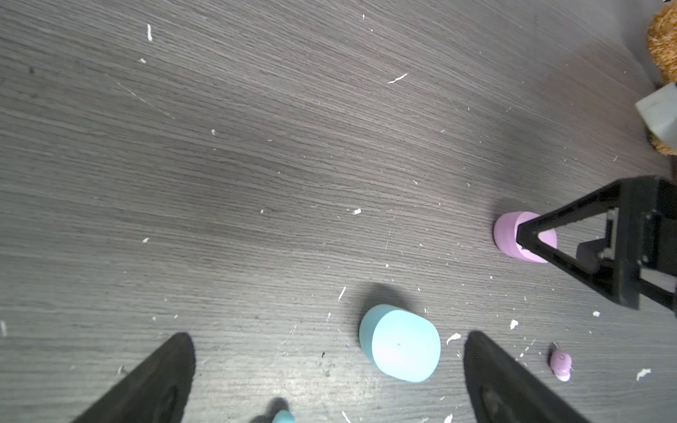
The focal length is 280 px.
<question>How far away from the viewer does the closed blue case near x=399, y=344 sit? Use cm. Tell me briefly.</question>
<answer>19.6cm.</answer>
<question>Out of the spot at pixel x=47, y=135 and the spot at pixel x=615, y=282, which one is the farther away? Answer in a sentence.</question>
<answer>I'd go with the spot at pixel x=615, y=282.</answer>
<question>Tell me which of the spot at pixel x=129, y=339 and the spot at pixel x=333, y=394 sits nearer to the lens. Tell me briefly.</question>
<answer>The spot at pixel x=129, y=339, by the look of it.</answer>
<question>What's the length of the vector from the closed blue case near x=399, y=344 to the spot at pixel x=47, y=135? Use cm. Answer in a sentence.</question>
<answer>It comes to 23.6cm.</answer>
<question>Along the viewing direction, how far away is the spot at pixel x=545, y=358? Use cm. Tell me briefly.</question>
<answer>Maybe 30.0cm.</answer>
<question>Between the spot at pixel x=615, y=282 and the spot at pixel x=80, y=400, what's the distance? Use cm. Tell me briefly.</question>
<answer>29.2cm</answer>
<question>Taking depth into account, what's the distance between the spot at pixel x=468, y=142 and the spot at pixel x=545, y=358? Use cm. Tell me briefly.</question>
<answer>Around 21.5cm.</answer>
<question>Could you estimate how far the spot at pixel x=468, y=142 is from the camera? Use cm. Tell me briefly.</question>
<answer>Looks like 27.2cm.</answer>
